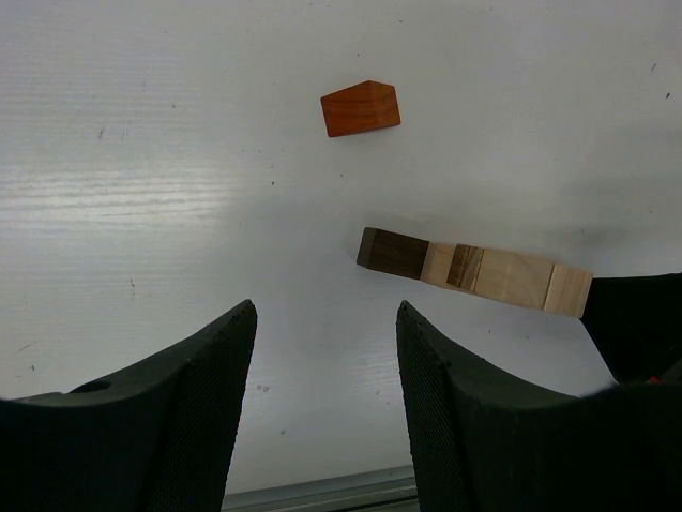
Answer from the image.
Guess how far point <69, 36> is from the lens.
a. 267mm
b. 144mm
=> a
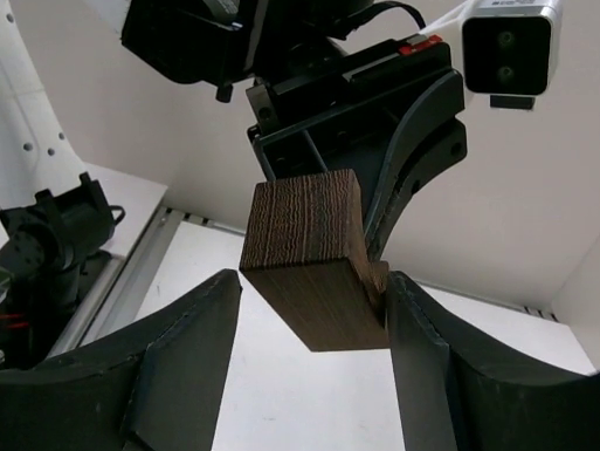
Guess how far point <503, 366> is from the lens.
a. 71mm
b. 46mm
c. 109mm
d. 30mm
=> a
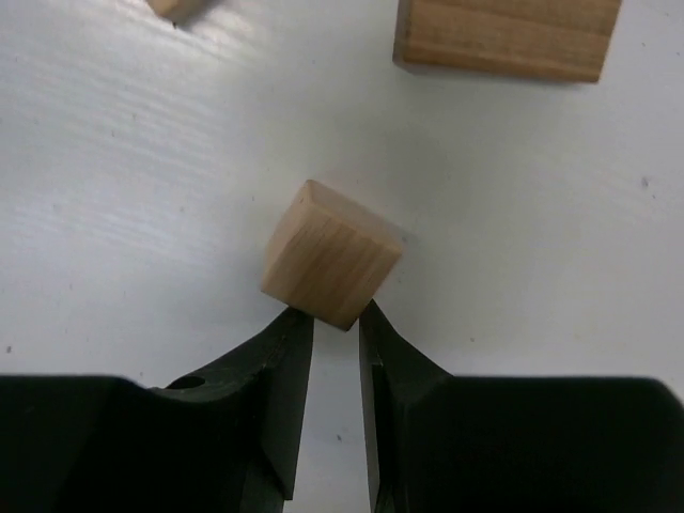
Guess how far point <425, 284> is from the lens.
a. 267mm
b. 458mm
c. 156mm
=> c
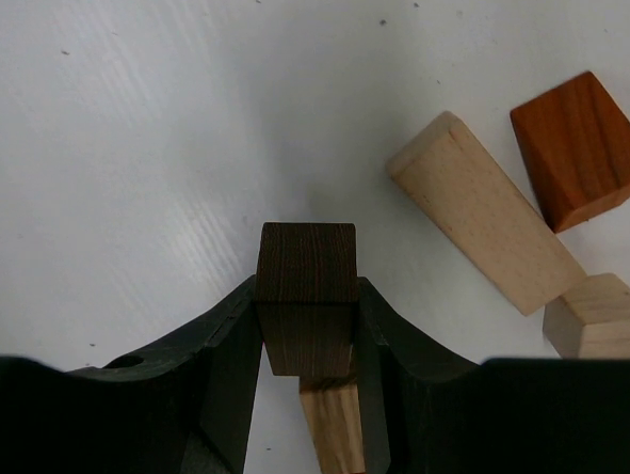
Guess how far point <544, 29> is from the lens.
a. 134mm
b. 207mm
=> a
